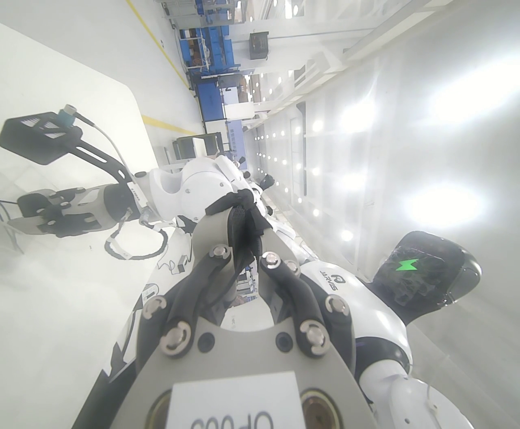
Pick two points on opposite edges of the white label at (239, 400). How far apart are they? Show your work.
Real span ≈ 3.5 cm
Endpoints: (169, 400), (300, 400)
Span in pixels = 300 - 169 = 131 px
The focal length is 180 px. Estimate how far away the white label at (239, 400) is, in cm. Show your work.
Depth = focal length * real span / span in pixels = 180 * 3.5 / 131 = 4.8 cm
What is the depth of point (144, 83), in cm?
244.2
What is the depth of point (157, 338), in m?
0.065
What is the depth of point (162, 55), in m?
3.389
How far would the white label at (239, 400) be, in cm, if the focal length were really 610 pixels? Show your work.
Depth = focal length * real span / span in pixels = 610 * 3.5 / 131 = 16.3 cm
